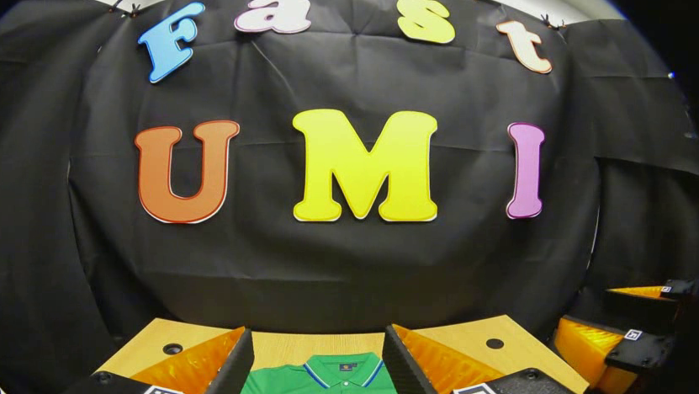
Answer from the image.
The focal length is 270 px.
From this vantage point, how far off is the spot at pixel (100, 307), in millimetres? About 478 millimetres.
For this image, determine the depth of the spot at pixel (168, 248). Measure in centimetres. About 55.4 centimetres.
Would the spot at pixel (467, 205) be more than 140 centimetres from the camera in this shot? Nope.
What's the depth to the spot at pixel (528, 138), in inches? About 24.5 inches.
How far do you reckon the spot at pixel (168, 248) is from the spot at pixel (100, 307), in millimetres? About 375 millimetres.
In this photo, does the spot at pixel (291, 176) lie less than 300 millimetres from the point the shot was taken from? Nope.
